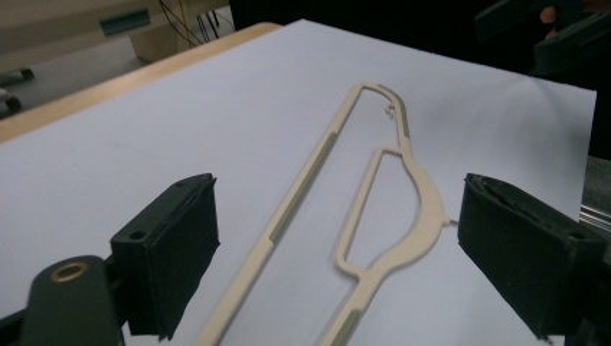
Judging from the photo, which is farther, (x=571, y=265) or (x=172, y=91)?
(x=172, y=91)

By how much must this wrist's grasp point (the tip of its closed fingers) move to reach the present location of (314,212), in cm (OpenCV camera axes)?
(-0.2, 2.6, 15.0)

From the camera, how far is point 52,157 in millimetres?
312

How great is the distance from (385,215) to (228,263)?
0.131m

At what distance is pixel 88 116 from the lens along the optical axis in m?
0.366

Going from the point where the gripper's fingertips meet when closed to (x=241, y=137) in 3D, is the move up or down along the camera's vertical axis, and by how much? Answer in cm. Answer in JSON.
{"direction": "up", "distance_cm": 4.6}

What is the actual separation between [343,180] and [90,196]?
8.93 inches

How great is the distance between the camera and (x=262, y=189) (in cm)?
28.3

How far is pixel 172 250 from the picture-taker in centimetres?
7.1

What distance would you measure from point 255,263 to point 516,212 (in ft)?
0.601

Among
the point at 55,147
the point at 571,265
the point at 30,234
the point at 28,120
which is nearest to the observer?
the point at 571,265

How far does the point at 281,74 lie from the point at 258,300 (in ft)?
1.091

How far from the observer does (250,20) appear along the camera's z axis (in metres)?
1.397

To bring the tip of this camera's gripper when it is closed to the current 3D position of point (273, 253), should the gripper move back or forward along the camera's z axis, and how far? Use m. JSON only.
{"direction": "forward", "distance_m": 0.121}

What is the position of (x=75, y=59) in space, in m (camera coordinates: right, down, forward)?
(-1.401, -0.690, 1.886)

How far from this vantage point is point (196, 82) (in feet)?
1.404

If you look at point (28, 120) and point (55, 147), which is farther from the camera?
point (28, 120)

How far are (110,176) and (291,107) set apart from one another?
0.208m

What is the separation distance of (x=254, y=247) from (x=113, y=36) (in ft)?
4.789

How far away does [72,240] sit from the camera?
24.1 cm

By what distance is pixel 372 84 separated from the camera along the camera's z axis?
1.394 feet

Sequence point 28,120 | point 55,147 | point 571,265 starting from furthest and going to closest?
point 28,120 → point 55,147 → point 571,265

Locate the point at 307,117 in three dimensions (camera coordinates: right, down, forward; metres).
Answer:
(0.002, -0.065, 0.368)

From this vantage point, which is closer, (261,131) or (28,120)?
(261,131)

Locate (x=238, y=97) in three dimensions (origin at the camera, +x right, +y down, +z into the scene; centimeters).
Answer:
(-8.7, -9.8, 40.2)

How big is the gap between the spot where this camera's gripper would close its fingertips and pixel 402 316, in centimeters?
13.2

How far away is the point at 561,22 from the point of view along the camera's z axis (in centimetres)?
25.6
